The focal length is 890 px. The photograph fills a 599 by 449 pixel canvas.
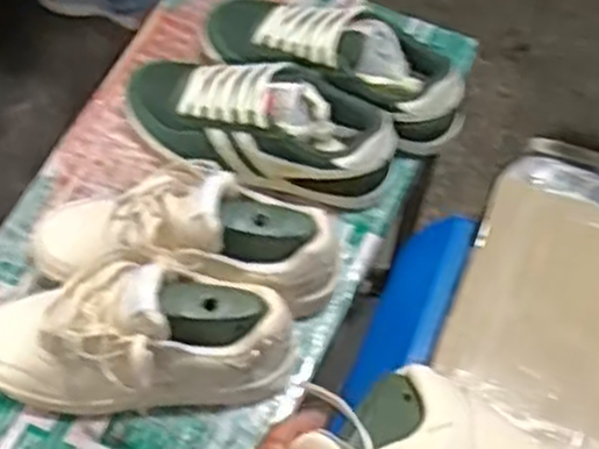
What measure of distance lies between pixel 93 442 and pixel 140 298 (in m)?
0.159

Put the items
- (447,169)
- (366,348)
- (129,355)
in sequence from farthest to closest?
(447,169) → (366,348) → (129,355)

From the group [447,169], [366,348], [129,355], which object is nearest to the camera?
[129,355]

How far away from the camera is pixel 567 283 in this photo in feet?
2.323

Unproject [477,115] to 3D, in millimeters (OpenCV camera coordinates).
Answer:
(325, -199, 1648)

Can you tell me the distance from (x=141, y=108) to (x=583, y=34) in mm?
1279

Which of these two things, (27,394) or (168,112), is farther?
(168,112)

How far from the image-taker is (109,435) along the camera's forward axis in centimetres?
72.3

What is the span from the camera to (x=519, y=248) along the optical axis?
723 millimetres

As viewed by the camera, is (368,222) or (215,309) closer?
(215,309)

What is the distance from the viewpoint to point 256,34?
825 mm

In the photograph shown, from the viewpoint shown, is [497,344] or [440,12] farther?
[440,12]

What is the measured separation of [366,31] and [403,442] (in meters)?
0.377

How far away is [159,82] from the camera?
80.8cm

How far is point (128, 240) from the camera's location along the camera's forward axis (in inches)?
28.36

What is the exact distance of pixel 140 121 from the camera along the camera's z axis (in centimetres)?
81.8

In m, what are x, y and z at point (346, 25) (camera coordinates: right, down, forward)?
(0.041, -0.176, 0.787)

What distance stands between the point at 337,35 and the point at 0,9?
1145 mm

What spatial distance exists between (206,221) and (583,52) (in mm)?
1367

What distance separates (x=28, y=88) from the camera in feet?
5.619

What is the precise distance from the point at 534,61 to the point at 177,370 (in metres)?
1.259

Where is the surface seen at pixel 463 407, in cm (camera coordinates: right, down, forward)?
(10.5, 11.8, 58.0)

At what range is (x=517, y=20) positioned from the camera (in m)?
1.783
